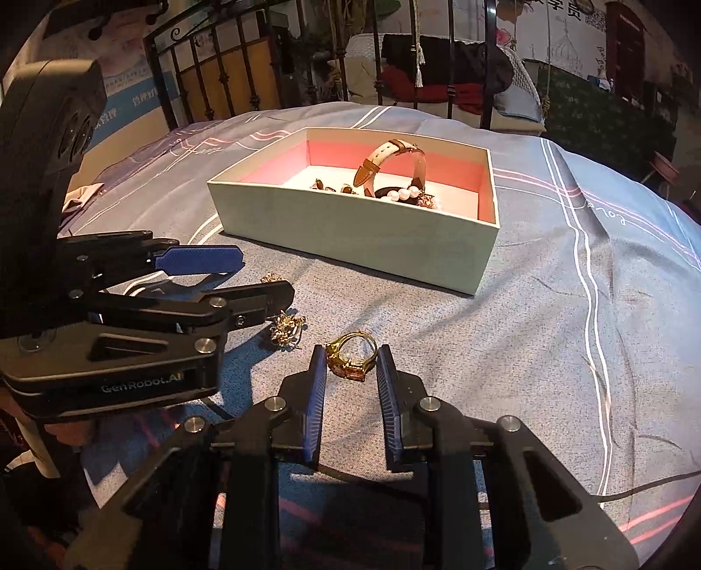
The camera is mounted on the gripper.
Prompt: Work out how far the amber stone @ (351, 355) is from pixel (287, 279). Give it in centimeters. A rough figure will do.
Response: approximately 7 cm

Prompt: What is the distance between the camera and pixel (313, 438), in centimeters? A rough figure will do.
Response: approximately 7 cm

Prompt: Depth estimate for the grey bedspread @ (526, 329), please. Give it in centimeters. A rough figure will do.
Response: approximately 12 cm

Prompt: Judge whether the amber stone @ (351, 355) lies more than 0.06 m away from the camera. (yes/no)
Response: yes

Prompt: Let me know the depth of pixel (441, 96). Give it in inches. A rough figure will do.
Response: approximately 40 in

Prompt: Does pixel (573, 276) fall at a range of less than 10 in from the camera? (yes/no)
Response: yes

